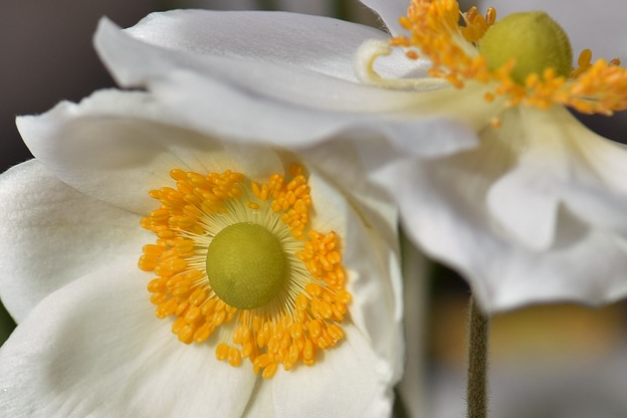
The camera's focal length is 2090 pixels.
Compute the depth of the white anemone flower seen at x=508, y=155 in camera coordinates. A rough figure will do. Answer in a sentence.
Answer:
Measured from the camera, the white anemone flower seen at x=508, y=155 is 17 cm away.
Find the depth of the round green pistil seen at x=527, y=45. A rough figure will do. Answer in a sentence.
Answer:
The camera sees the round green pistil seen at x=527, y=45 at a depth of 17 cm.
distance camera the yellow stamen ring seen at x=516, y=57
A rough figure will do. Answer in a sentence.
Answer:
The camera is separated from the yellow stamen ring seen at x=516, y=57 by 17 cm.
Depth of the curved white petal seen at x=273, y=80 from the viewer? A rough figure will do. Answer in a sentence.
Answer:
The z-distance from the camera to the curved white petal seen at x=273, y=80 is 16 cm.
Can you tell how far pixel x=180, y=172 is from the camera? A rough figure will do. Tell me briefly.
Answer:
Pixel x=180, y=172 lies at roughly 18 cm from the camera.
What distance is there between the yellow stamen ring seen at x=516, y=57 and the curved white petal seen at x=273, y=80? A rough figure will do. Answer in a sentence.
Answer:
The estimated distance from the curved white petal seen at x=273, y=80 to the yellow stamen ring seen at x=516, y=57 is 2 cm.
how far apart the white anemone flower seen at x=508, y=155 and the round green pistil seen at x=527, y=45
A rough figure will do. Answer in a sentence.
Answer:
The direct distance between the white anemone flower seen at x=508, y=155 and the round green pistil seen at x=527, y=45 works out to 1 cm.
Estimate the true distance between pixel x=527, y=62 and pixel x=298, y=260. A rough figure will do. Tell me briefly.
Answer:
Going straight from pixel x=527, y=62 to pixel x=298, y=260 covers 3 cm.
